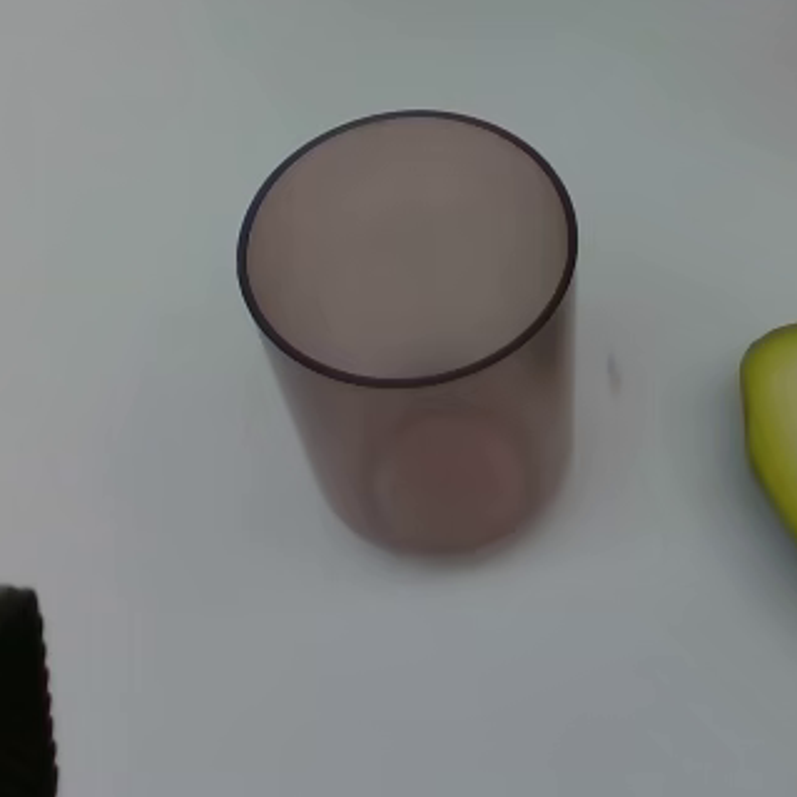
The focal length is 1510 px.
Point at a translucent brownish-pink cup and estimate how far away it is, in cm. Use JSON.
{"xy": [407, 247], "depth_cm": 37.3}
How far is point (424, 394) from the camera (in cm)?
30.2
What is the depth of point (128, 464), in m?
0.404
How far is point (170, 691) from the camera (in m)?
0.368
